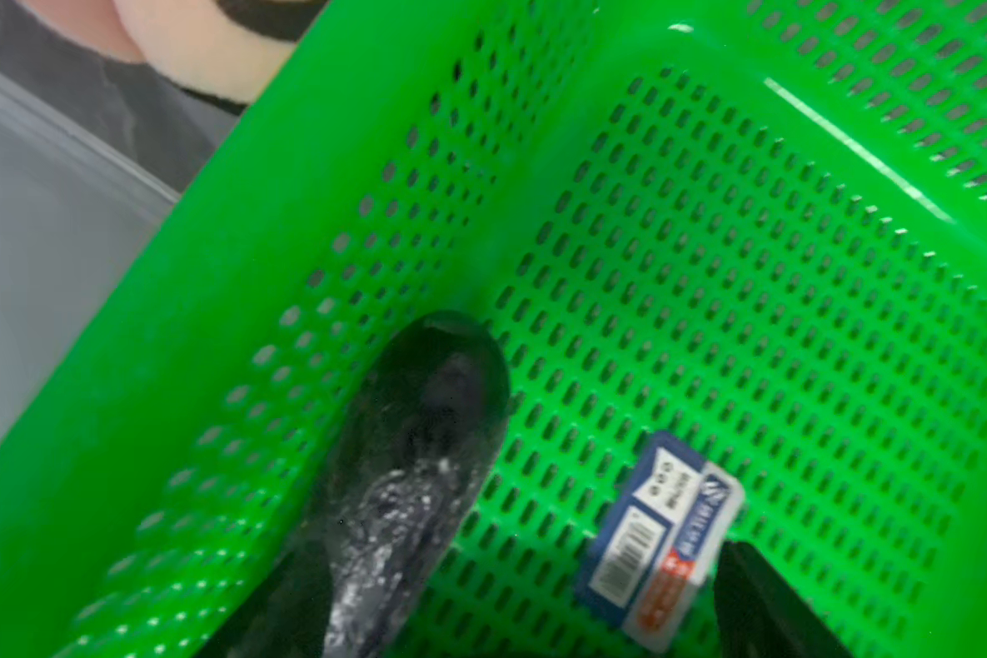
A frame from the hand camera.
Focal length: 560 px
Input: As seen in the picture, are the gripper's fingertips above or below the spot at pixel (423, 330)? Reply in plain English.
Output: In the picture, the gripper's fingertips are below the spot at pixel (423, 330).
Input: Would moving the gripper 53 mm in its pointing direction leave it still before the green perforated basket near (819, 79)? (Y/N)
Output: Y
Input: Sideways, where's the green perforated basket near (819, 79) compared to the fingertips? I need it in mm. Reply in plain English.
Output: Around 97 mm to the right.
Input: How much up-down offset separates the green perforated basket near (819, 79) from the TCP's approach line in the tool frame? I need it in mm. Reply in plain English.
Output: It's 52 mm up.
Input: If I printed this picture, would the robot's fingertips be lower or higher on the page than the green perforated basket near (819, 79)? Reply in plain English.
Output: The robot's fingertips are lower in the picture.
